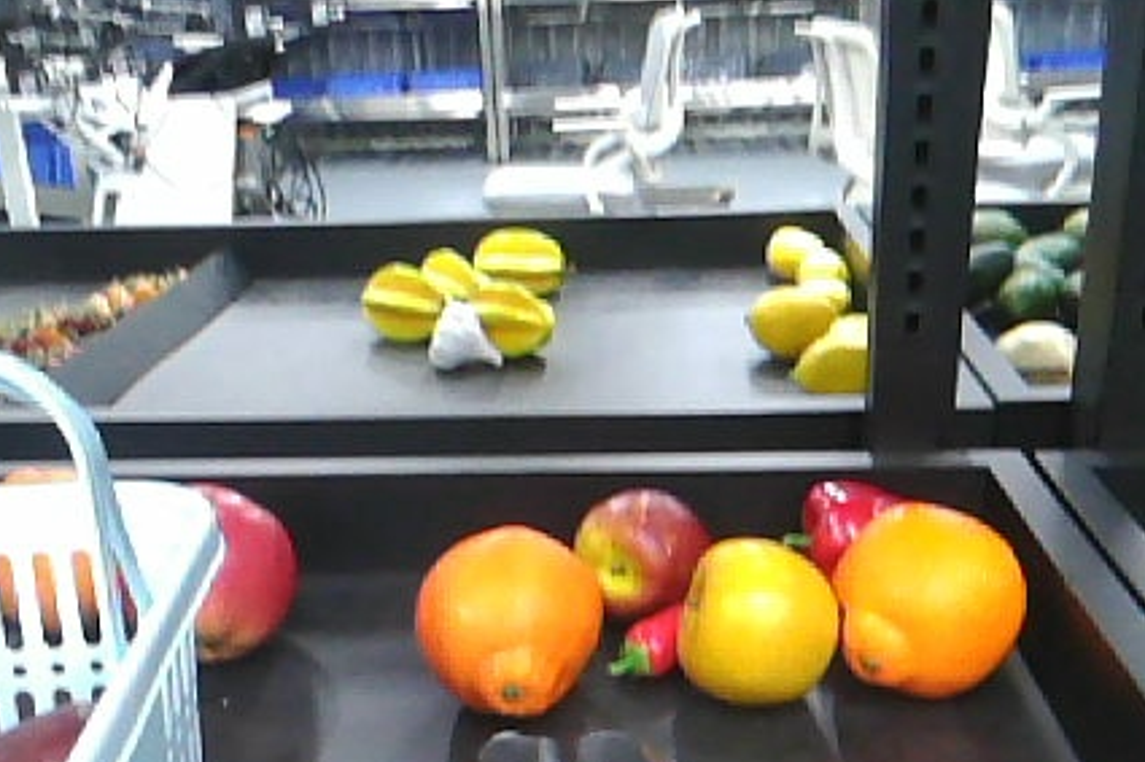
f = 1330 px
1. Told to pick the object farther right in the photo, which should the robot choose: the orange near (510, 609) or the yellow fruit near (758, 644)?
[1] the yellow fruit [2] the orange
1
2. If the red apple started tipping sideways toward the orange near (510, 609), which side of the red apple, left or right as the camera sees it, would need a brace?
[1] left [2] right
2
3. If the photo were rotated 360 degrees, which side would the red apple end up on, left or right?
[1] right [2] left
2
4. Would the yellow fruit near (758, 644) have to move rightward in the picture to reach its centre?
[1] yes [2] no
2
